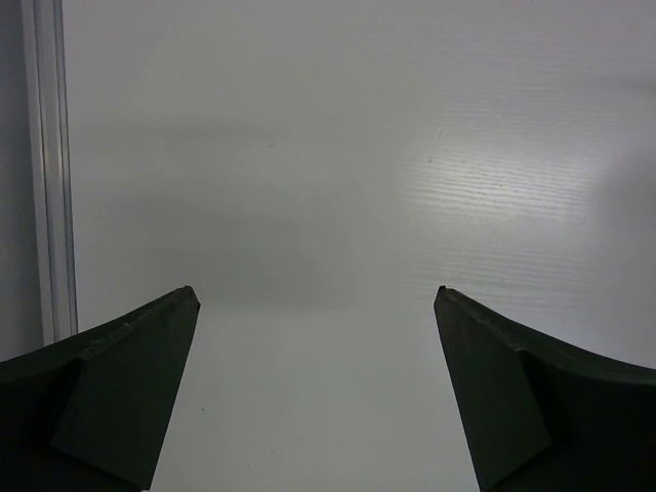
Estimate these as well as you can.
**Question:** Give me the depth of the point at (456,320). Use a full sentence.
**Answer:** The camera is separated from the point at (456,320) by 4.9 in.

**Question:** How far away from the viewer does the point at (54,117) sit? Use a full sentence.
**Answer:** The distance between the camera and the point at (54,117) comes out to 12.1 in.

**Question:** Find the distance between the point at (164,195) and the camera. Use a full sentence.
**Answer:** By my estimate, the point at (164,195) is 12.3 in from the camera.

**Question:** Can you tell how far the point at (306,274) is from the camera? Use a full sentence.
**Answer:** Measured from the camera, the point at (306,274) is 12.5 in away.

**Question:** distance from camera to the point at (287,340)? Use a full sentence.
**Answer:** The distance between the camera and the point at (287,340) comes out to 12.9 in.

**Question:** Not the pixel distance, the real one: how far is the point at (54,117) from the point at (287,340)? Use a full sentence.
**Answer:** Measured in 3D, the distance from the point at (54,117) to the point at (287,340) is 9.9 in.

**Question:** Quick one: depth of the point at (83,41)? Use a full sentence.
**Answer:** From the lens, the point at (83,41) is about 11.6 in away.

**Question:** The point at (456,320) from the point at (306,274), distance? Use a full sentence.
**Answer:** From the point at (456,320) to the point at (306,274) it is 8.0 in.

